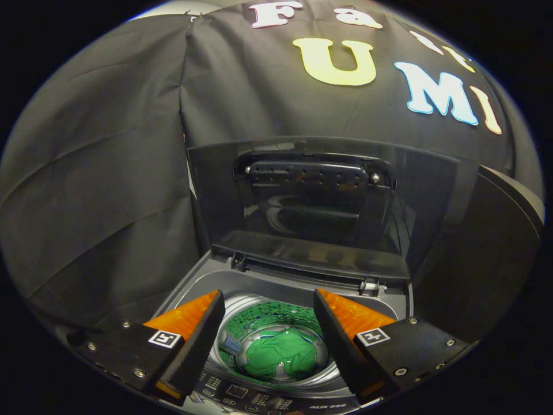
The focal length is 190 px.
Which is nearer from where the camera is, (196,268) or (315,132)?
(196,268)

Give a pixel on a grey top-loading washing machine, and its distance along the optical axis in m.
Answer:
[198,288], 0.266 m

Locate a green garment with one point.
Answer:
(283, 353)

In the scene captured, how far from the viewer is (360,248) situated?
0.241m

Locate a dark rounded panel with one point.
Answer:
(480, 259)

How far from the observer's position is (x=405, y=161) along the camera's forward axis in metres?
0.168

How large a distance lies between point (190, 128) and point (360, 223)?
26.73 inches

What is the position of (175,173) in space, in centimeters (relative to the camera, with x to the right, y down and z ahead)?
(-36.2, -14.5, 60.1)

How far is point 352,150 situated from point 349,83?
60.5 centimetres

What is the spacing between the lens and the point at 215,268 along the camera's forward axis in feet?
0.972

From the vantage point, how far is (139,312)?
0.478 meters

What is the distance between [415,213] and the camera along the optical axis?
186 mm

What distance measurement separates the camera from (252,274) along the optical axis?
29.2cm

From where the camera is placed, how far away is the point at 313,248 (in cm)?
27.2

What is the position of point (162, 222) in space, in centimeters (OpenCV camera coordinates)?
(-40.4, 5.6, 58.3)

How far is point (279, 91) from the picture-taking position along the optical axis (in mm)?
577

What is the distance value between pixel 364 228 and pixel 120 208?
0.648 metres

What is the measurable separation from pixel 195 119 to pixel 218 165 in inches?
20.29

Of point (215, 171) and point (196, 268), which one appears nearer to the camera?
point (215, 171)

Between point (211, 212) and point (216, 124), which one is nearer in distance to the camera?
point (211, 212)
